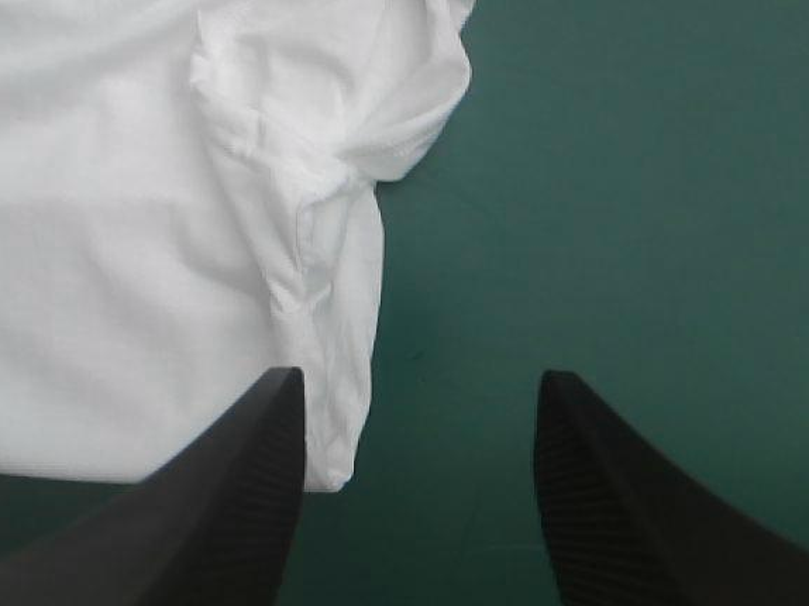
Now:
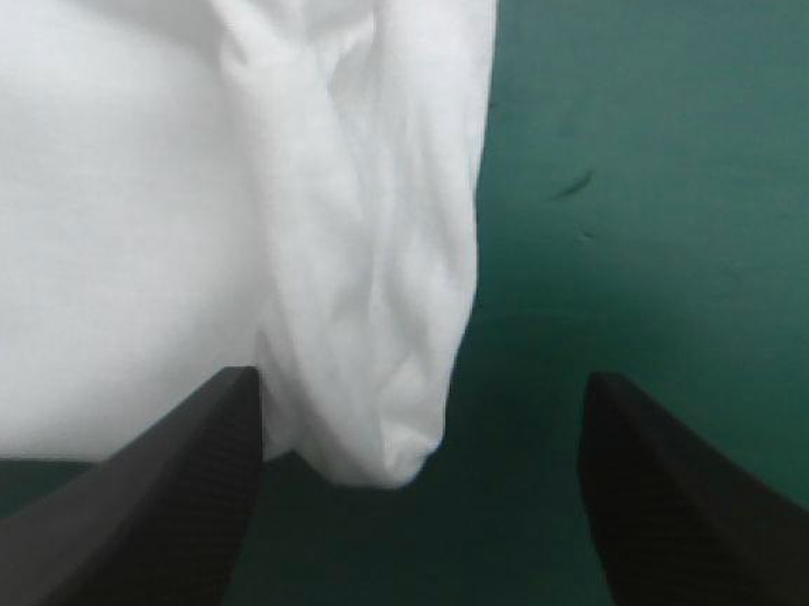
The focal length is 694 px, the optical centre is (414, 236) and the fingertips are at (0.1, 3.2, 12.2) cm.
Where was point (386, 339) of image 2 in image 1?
[329, 426]
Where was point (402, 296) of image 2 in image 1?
[336, 406]
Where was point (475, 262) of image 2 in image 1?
[370, 390]
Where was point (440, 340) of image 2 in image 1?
[354, 424]
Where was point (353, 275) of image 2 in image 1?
[319, 393]
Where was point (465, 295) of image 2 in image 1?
[365, 406]
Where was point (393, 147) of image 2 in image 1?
[335, 338]
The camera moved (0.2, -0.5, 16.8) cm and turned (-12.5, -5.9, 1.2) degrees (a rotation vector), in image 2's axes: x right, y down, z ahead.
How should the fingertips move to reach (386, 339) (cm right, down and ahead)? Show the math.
Same point in image 1: (329, 426)
Lens distortion: small
With the camera's turn undone = (329, 426) rotated by (12.5, 5.9, -1.2) degrees = (405, 270)
Parallax in y = 270 - 339 = -69 px
Pixels from centre = 270 - 236 = 34 px
Depth = (focal length · move down - pixels from centre · move ahead) / parallax = (694 · (-0.5) - 34 · 16.8) / (-69) = (-347 - 571.2) / (-69) = -918.2 / (-69) = 13.3 cm
Right of the camera = (x - centre x) · depth / focal length = (386 - 414) · 13.3 / 694 = -0.5 cm
Down from the camera = (y - centre y) · depth / focal length = (339 - 236) · 13.3 / 694 = 2.0 cm
From the fingertips = (right, down, depth) - fingertips = (-0.5, 2.0, 13.3) - (0.1, 3.2, 12.2) = (-0.6, -1.2, 1.1) cm
Between the fingers? maybe
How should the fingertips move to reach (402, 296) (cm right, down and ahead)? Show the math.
Same point in image 1: (336, 406)
Lens distortion: small
With the camera's turn undone = (336, 406) rotated by (12.5, 5.9, -1.2) degrees = (411, 251)
Parallax in y = 251 - 296 = -45 px
Pixels from centre = 251 - 236 = 15 px
Depth = (focal length · move down - pixels from centre · move ahead) / parallax = (694 · (-0.5) - 15 · 16.8) / (-45) = (-347 - 252) / (-45) = -599 / (-45) = 13.3 cm
Right of the camera = (x - centre x) · depth / focal length = (402 - 414) · 13.3 / 694 = -0.2 cm
Down from the camera = (y - centre y) · depth / focal length = (296 - 236) · 13.3 / 694 = 1.1 cm
From the fingertips = (right, down, depth) - fingertips = (-0.2, 1.1, 13.3) - (0.1, 3.2, 12.2) = (-0.3, -2.1, 1.1) cm
Between the fingers? no
